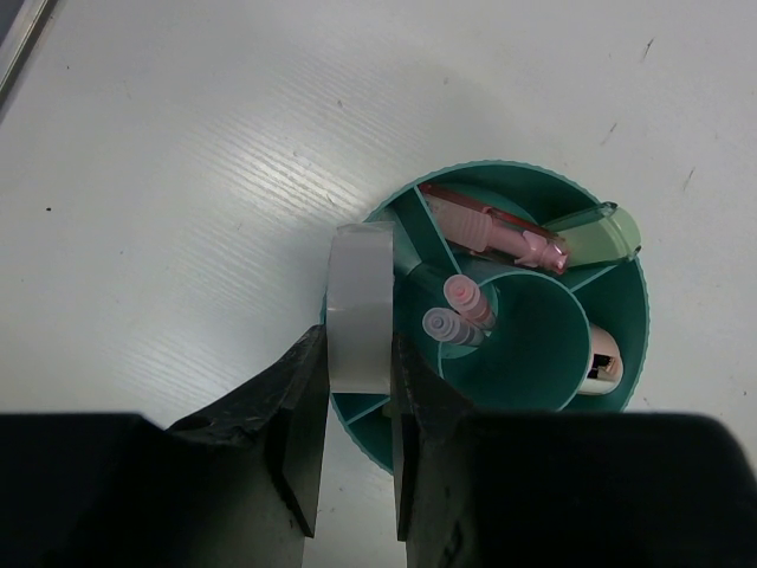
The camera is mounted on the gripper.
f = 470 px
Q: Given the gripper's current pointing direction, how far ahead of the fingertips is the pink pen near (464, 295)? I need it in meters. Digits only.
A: 0.010
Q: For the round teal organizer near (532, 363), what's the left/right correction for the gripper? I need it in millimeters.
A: 75 right
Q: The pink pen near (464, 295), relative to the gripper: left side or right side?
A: right
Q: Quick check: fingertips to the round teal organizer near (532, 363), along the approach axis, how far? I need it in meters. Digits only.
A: 0.025
